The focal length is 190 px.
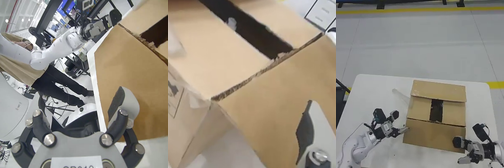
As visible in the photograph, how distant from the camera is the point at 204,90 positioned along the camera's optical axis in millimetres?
153

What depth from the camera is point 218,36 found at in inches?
8.30

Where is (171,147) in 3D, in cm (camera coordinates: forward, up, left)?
(21.7, -7.9, 9.9)

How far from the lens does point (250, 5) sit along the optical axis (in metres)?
0.311

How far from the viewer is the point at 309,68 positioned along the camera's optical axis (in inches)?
10.01

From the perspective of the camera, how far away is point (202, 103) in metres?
0.151

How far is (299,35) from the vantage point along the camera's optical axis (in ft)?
1.004

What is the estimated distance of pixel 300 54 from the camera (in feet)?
0.865

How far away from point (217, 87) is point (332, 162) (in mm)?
100

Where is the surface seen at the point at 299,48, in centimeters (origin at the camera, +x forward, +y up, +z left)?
(27.6, 4.8, -6.3)

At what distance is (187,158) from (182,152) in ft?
0.101

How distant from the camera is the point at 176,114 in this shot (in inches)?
7.11

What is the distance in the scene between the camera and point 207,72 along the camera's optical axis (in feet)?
0.551

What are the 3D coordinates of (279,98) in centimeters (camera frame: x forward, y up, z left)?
(19.1, -1.4, -2.6)

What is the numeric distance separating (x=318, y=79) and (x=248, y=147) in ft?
0.518
